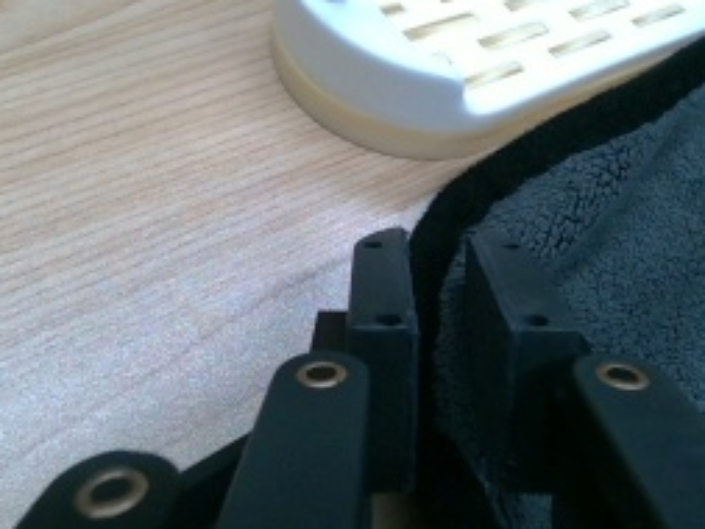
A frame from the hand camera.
Depth to point 650,374, please. [inches] Return JSON. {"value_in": 2.6}
I wonder if point 235,132 is further away from the camera than point 567,402. Return JSON. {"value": true}
i need the depth for point 274,382
[inches] Return JSON. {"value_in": 2.6}
